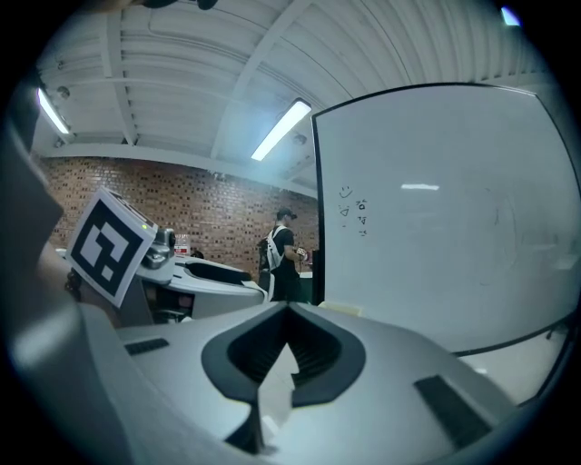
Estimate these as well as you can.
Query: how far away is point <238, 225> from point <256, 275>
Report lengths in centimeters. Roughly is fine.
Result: ~98 cm
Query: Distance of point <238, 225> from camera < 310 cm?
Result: Yep
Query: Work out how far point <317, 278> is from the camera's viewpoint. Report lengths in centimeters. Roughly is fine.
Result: ~42 cm
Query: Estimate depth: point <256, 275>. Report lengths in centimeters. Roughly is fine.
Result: ~245 cm
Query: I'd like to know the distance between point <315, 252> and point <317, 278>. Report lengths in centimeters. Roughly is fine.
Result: ~8 cm
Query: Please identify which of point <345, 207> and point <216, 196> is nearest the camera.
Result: Point <345, 207>
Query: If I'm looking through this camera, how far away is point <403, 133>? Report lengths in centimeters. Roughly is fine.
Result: ~30 cm
